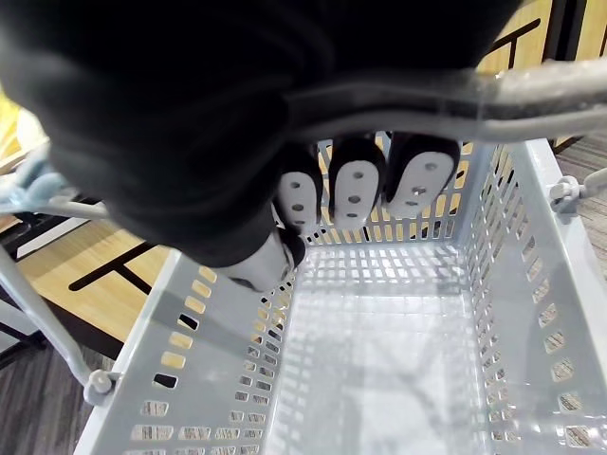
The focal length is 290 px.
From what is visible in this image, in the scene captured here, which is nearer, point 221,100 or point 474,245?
point 221,100

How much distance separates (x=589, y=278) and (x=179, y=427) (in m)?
0.249

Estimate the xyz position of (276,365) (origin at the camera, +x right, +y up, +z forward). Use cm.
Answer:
(-2.3, -14.7, 33.3)

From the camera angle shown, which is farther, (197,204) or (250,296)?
(250,296)

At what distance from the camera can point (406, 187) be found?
8.9 centimetres

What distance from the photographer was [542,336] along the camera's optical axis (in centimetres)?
14.2

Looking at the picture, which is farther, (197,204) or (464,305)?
(464,305)

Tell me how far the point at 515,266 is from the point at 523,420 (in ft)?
0.294

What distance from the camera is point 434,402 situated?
279mm

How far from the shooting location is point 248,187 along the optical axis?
6.6 centimetres

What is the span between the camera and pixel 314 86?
0.193 feet

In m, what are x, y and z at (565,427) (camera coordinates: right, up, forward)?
(0.115, -0.080, 0.118)

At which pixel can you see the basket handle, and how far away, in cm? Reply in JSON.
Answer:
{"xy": [550, 90], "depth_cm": 5.7}

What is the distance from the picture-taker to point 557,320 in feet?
0.419

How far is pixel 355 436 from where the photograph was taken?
283 millimetres

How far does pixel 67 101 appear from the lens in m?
0.043

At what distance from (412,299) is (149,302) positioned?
278 mm

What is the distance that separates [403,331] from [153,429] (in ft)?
0.840
